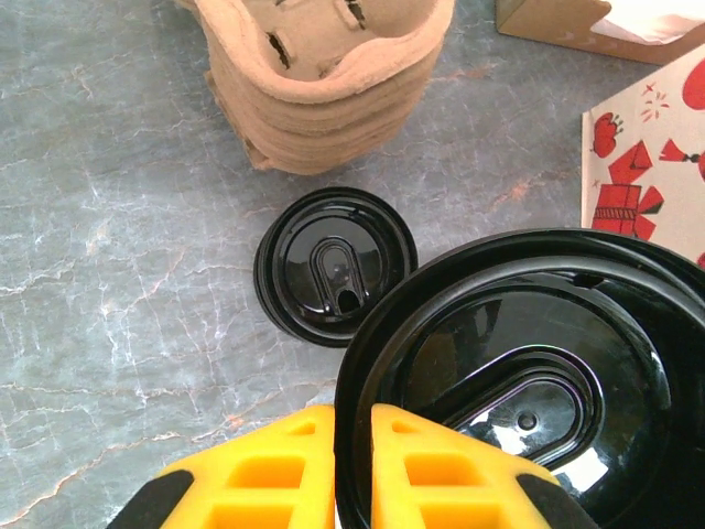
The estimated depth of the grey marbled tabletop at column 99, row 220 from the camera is 27.1 cm.
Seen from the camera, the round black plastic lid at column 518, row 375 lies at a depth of 10.9 cm.
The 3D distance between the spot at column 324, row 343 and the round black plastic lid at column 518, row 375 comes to 14.2 cm.
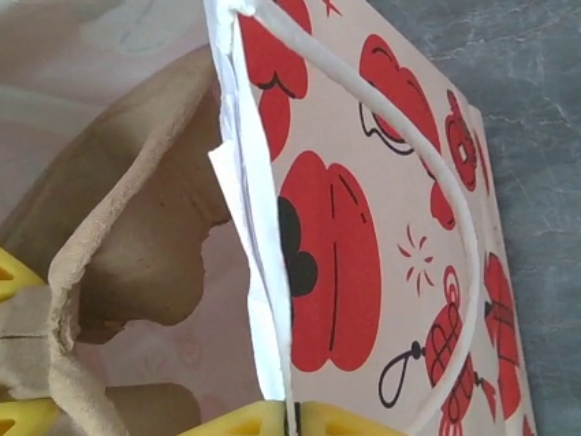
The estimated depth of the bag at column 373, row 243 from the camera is 14.3 cm.
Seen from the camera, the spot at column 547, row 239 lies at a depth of 29.4 cm.
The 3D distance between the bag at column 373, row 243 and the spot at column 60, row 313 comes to 7.8 cm.
